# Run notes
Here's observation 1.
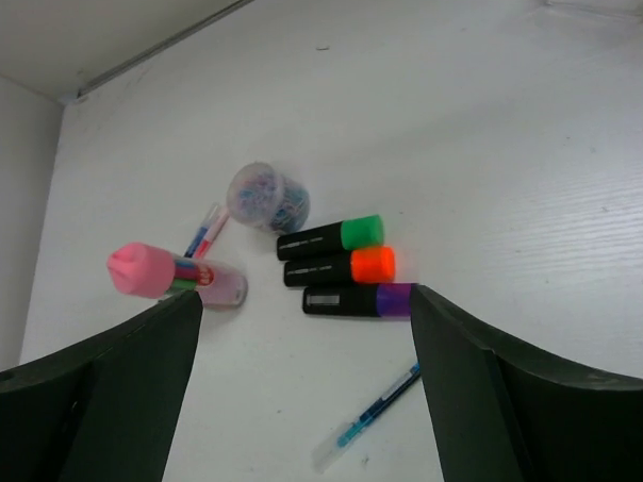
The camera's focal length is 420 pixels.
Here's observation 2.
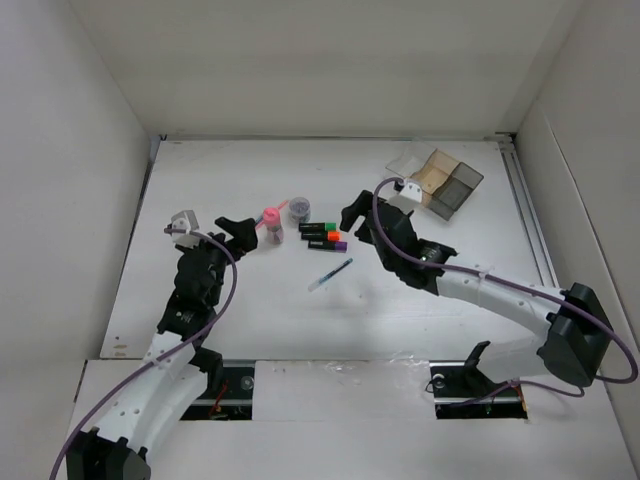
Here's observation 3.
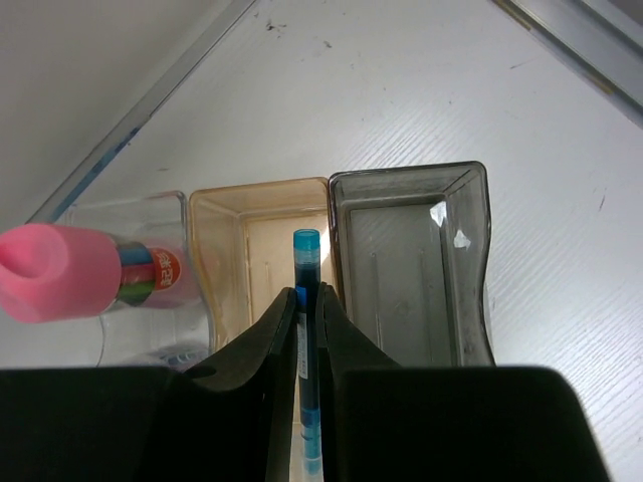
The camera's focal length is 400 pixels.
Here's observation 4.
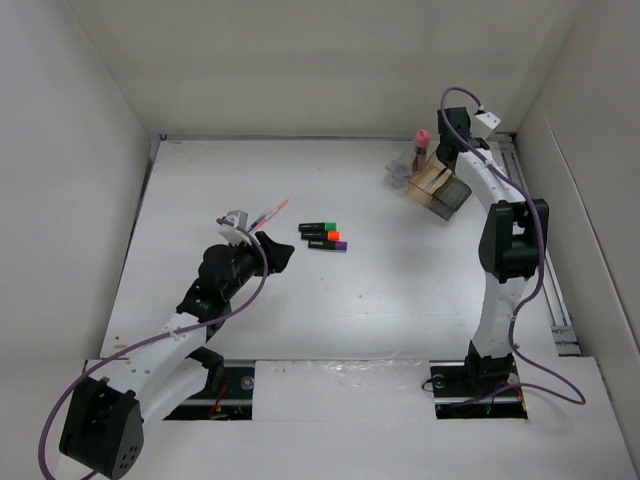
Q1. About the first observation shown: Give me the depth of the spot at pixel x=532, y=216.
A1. approx. 302 millimeters

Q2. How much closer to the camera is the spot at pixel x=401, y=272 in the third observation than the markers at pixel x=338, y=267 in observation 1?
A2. 89 millimeters

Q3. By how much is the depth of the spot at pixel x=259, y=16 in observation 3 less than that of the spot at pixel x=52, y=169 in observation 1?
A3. 446 millimeters

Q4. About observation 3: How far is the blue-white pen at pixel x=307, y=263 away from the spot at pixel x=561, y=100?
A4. approx. 220 millimeters

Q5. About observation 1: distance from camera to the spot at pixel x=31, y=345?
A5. approx. 594 millimeters

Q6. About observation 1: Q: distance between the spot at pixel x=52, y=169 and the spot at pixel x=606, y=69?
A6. approx. 810 millimeters

